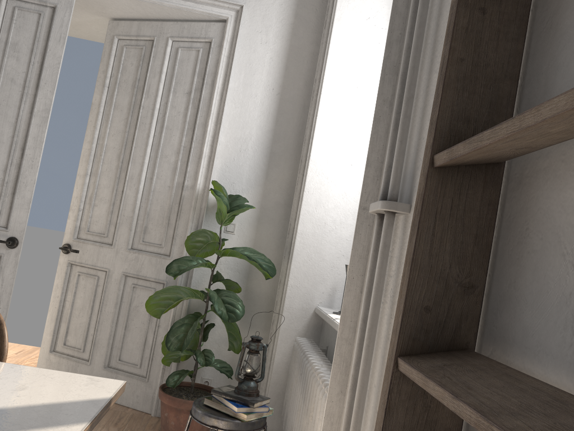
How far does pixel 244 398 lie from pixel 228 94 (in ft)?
7.22

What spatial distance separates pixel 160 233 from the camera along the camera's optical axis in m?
3.56

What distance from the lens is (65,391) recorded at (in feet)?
4.18

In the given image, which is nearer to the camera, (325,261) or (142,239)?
(325,261)

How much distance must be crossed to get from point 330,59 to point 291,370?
1.97 m

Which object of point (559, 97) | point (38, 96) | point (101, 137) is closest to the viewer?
point (559, 97)

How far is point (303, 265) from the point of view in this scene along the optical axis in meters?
3.16

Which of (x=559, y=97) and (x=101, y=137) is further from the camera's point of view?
(x=101, y=137)

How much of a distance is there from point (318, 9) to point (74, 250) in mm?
2509

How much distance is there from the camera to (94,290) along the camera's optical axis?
366cm

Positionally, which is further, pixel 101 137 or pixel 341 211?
pixel 101 137

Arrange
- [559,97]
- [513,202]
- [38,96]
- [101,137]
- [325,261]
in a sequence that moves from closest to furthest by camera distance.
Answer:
[559,97] < [513,202] < [325,261] < [38,96] < [101,137]

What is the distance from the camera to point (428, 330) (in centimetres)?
62

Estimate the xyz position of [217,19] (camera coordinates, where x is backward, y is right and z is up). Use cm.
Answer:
(-362, -51, 146)

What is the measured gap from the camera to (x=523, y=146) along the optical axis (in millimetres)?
523

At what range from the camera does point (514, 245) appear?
60cm

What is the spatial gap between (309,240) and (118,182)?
5.13ft

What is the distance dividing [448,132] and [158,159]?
3.23 meters

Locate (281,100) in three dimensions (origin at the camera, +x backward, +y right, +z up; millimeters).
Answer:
(-3577, -42, 856)

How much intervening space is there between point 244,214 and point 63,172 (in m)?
42.8

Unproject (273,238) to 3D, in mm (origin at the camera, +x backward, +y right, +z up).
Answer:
(-3514, -97, -134)

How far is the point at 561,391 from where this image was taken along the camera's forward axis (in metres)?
0.44

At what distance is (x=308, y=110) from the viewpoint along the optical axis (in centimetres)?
359
